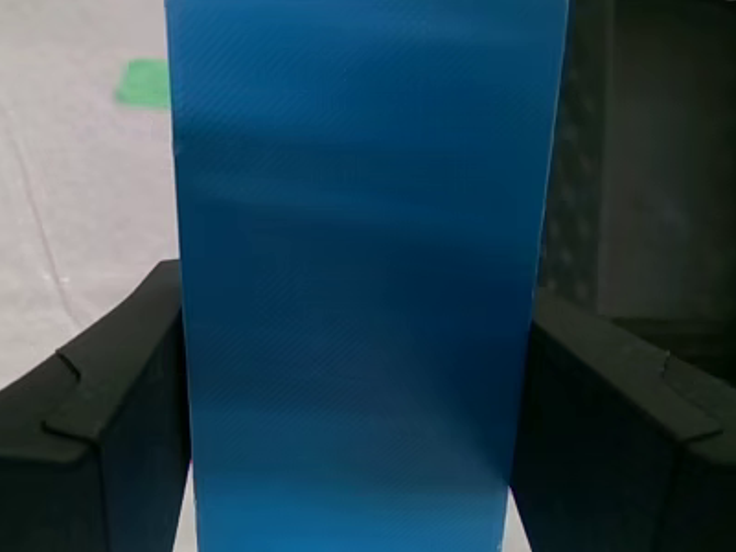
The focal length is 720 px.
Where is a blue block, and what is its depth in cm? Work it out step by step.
Position in the image: (365, 109)
Endpoints: (184, 289), (533, 276)
Apparent span = sqrt((533 - 184)^2 + (289 - 276)^2) = 349 px
Real span ≈ 3.9 cm
Depth = focal length * real span / apparent span = 720 * 3.9 / 349 = 8.0 cm
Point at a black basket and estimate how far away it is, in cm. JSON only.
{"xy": [690, 229], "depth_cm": 33.7}
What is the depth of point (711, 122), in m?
0.342
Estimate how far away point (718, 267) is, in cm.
34.0
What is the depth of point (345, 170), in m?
0.076
